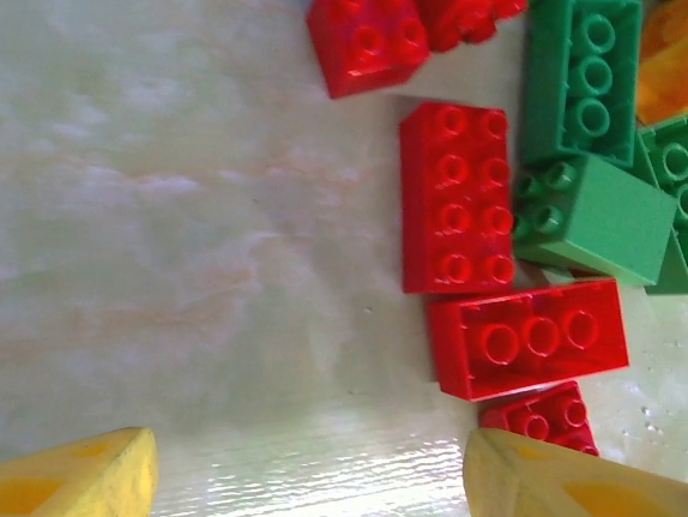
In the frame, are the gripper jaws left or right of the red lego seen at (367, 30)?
Left.
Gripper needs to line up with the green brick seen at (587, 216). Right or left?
Right.
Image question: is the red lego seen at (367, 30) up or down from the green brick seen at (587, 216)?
Up.
